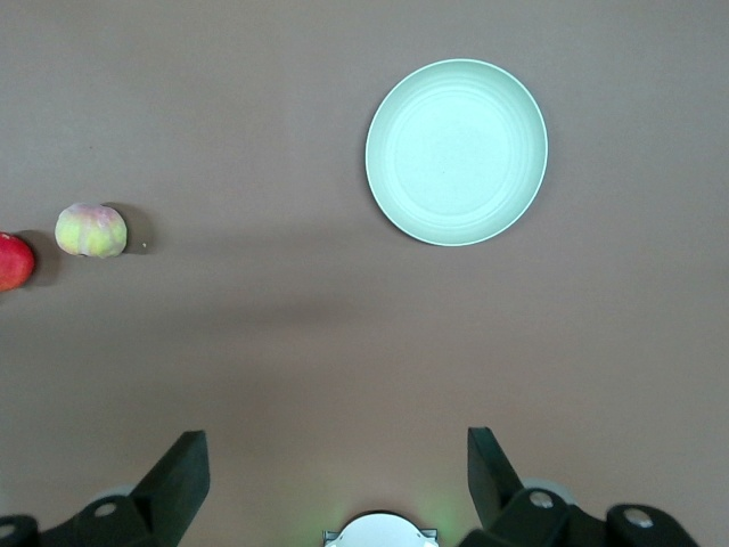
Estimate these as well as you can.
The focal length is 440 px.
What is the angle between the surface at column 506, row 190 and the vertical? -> 70°.
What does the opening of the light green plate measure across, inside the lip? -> 211 mm.
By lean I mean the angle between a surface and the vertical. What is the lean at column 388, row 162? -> 76°.
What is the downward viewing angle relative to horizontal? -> 76°.
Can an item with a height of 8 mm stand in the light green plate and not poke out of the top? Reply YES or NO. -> YES.
